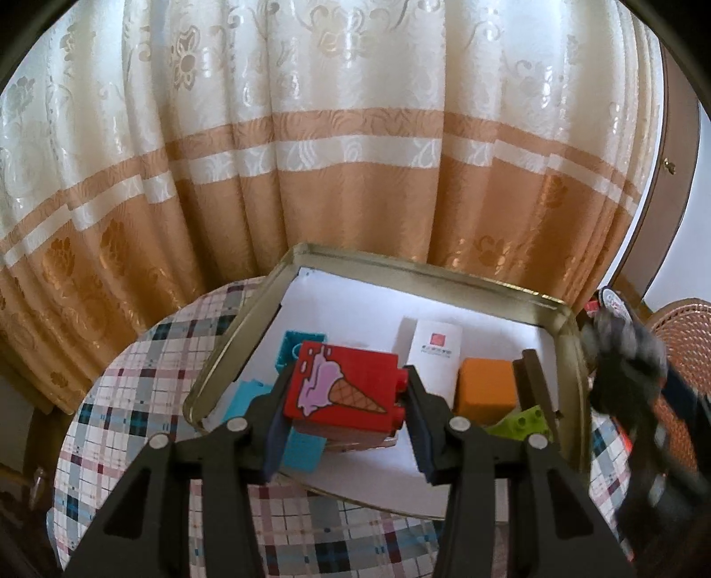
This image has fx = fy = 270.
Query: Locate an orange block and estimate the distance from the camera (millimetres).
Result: column 486, row 391, 162 mm
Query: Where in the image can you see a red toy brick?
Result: column 344, row 389
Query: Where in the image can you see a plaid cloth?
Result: column 146, row 378
